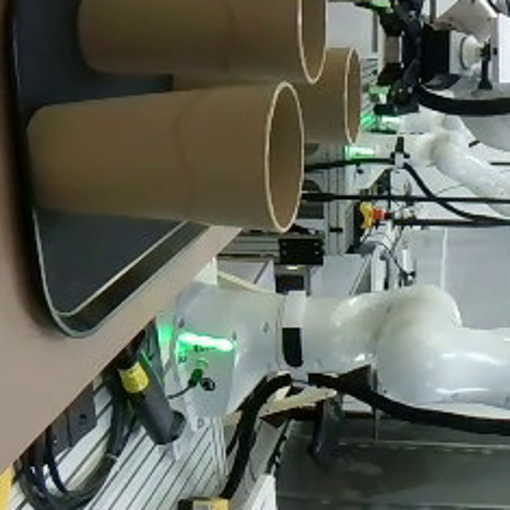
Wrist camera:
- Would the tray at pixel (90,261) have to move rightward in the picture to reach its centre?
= yes
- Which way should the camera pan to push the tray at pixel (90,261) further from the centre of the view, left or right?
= right
